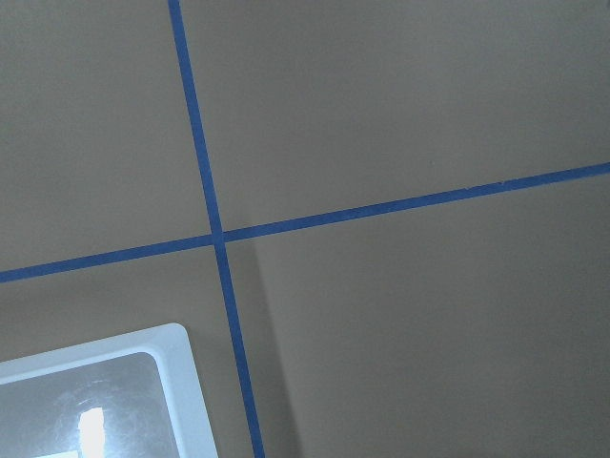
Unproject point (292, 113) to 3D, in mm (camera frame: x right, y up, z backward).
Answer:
(-12, 107, -400)

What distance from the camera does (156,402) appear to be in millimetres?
410

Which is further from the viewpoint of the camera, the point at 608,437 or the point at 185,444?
the point at 608,437

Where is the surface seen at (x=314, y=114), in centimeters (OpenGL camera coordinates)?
(0.8, 10.6, -40.1)

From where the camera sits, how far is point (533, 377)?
419mm

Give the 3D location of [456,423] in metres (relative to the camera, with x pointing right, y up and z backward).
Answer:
(0.143, -0.181, -0.419)

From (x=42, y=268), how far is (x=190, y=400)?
0.600 ft

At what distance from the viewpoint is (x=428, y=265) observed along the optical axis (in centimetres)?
41.1

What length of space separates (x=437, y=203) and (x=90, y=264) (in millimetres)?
323

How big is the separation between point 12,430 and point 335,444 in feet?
0.982

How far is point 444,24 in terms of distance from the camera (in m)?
0.399

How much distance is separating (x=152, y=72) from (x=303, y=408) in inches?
13.22

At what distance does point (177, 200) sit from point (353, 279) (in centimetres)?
17.5

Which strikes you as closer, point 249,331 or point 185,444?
point 185,444

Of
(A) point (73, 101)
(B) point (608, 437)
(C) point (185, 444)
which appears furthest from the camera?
(B) point (608, 437)

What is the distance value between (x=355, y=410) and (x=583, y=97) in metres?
0.358

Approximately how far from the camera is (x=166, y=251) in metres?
0.404

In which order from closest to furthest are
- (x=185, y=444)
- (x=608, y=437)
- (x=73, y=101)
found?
(x=185, y=444) < (x=73, y=101) < (x=608, y=437)

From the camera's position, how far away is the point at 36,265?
0.401m

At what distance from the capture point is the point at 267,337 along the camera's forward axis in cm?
41.1

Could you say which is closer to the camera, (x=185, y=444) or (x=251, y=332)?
(x=185, y=444)

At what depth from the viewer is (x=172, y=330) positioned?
1.234 ft

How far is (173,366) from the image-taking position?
334 millimetres
